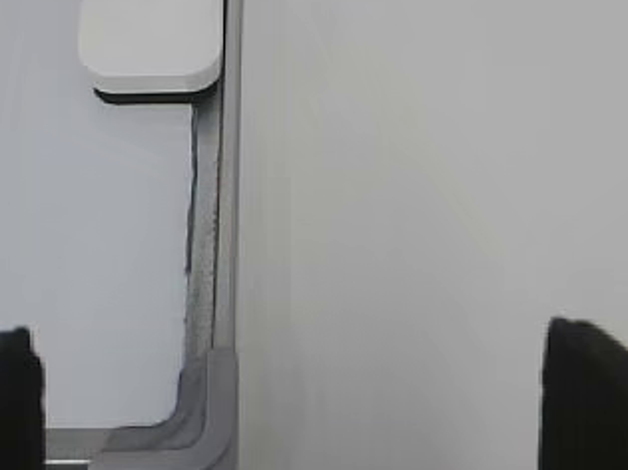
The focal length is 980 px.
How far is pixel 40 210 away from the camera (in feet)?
1.271

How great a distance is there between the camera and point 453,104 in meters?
0.435

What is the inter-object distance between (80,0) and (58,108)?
0.068 m

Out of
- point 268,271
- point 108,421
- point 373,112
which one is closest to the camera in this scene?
point 108,421

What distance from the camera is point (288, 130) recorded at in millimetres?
422

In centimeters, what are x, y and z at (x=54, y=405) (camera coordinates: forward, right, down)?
(34.2, -9.0, 5.9)

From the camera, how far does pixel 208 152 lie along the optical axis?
403 mm

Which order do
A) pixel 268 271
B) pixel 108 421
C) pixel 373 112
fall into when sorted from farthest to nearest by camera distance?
pixel 373 112
pixel 268 271
pixel 108 421

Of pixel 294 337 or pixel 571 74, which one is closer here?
pixel 294 337

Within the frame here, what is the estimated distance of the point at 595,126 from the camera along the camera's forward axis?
0.430 m

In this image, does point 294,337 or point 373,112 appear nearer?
point 294,337

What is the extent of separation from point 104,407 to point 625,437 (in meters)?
0.267

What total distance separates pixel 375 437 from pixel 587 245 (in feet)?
0.394

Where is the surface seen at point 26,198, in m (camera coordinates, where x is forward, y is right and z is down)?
(0.390, -0.115, -0.015)

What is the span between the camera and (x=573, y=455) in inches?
4.42

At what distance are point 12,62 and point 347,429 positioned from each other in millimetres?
222

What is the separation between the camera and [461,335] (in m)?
0.370

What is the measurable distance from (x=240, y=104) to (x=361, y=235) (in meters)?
0.085

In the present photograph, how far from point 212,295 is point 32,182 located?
0.306 feet

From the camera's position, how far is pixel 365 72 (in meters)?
0.444

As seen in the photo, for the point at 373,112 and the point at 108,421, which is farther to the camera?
the point at 373,112

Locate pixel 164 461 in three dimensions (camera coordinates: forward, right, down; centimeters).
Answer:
(32.5, -4.9, 7.4)

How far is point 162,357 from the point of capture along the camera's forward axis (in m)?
0.352
